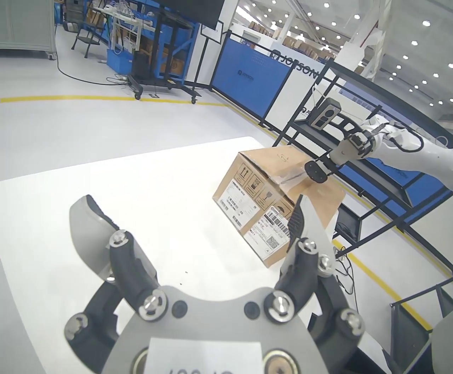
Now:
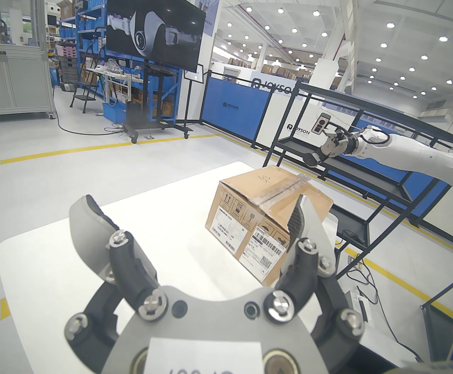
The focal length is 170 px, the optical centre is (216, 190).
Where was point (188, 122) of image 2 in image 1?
[197, 86]
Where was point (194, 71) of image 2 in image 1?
[213, 28]
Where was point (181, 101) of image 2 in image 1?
[193, 60]
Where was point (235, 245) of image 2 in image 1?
[242, 221]
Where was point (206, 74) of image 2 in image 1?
[225, 33]
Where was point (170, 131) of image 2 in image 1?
[177, 92]
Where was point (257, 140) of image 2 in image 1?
[266, 118]
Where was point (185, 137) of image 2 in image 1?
[192, 102]
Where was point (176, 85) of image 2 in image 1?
[191, 40]
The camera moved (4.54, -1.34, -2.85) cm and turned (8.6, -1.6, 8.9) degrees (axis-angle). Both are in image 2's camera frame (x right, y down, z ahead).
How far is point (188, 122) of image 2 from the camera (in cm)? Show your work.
In image 1: (197, 86)
Lens distortion: small
Without the rotation = (197, 86) rotated by (-8.6, 1.6, -8.9) degrees = (190, 122)
Disparity in x = 190 - 188 = 2 px, too small to triangulate
Depth by eye ≈ 381.7 cm
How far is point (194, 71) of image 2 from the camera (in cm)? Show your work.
In image 1: (213, 28)
Lens distortion: too large to triangulate
Depth by eye ≈ 272.5 cm
